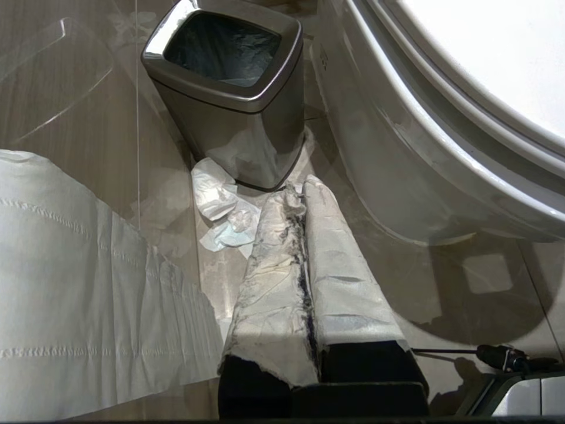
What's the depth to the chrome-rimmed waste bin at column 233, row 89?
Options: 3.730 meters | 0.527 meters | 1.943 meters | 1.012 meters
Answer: 0.527 meters
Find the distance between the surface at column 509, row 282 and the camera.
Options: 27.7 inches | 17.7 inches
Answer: 27.7 inches
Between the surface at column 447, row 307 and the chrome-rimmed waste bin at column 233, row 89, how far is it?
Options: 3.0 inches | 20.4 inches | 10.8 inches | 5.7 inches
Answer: 20.4 inches
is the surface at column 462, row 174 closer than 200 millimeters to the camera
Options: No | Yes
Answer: No
